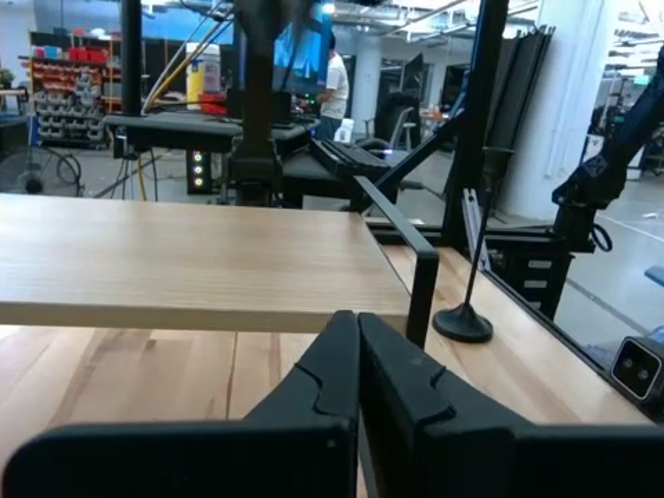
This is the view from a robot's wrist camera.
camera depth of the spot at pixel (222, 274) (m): 0.243
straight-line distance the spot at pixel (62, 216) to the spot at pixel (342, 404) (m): 0.324
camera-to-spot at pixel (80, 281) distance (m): 0.219
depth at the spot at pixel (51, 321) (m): 0.197
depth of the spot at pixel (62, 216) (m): 0.317
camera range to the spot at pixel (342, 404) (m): 0.063
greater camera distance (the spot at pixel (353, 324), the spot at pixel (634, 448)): spot at pixel (353, 324)
